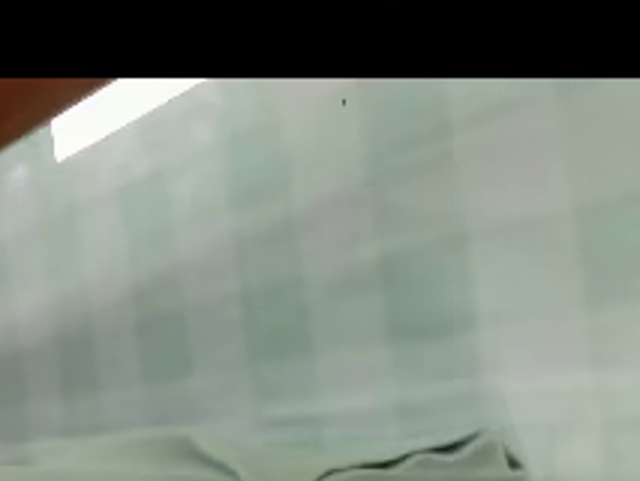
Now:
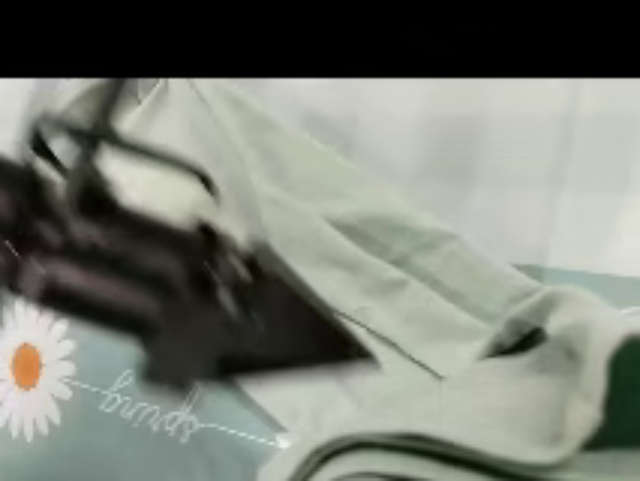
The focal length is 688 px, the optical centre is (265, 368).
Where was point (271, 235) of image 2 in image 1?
out of view
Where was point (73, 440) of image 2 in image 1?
out of view
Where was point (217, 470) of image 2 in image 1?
out of view
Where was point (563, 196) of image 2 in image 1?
out of view
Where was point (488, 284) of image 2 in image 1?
out of view
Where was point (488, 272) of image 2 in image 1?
out of view
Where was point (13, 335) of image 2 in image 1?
out of view
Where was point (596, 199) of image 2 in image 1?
out of view
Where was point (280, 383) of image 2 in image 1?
out of view
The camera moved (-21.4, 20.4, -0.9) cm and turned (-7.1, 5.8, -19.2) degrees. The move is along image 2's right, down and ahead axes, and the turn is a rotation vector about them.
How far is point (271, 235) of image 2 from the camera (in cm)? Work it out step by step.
Match in image 1: out of view, so can't triangulate
Estimated depth ≈ 43.2 cm
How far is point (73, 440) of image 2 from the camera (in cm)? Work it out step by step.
Match in image 1: out of view, so can't triangulate
Estimated depth ≈ 56.1 cm
